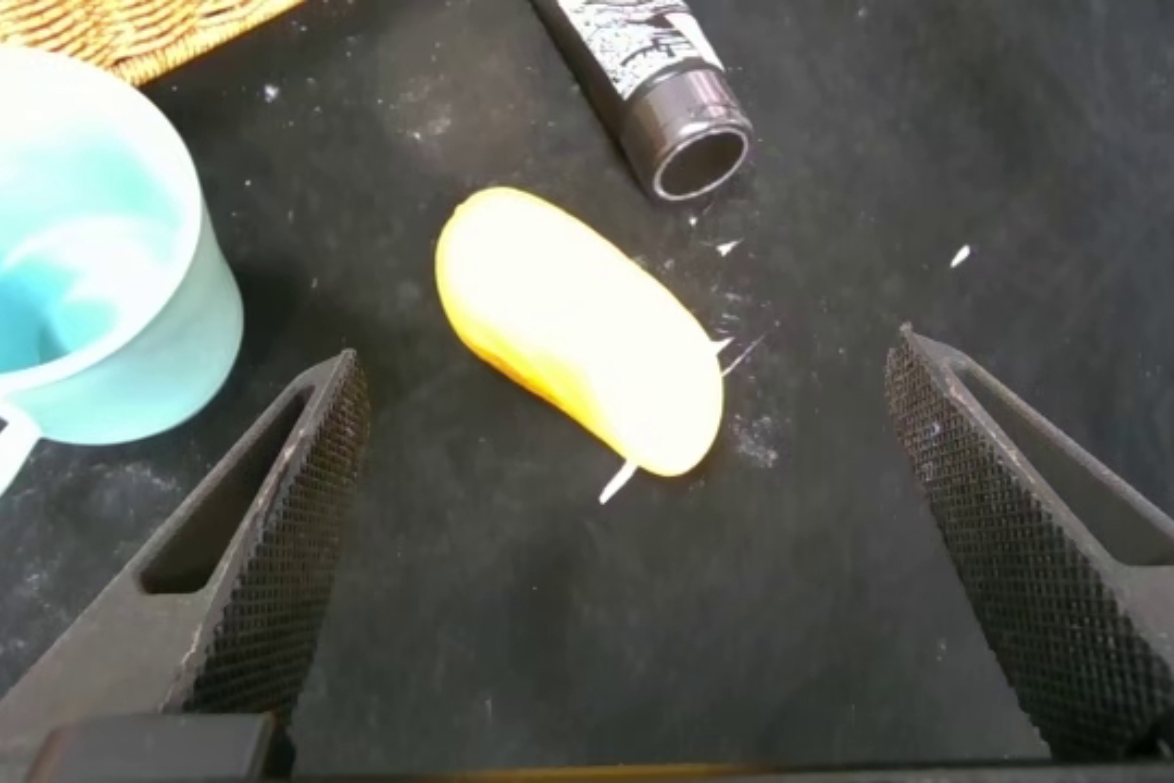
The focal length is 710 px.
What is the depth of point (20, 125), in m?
0.17
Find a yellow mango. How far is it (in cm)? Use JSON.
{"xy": [572, 327], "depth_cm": 22.9}
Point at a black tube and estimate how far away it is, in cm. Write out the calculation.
Position in the image: (646, 79)
Endpoints: (597, 111), (709, 45)
Size in the image = sqrt((709 - 597)**2 + (111 - 45)**2) = 130 px
Real size ~ 5.1 cm
Depth = focal length * real size / size in the image = 710 * 5.1 / 130 = 27.9 cm
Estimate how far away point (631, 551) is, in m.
0.26
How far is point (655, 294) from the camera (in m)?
0.24
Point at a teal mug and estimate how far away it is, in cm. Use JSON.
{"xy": [38, 240], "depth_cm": 21.0}
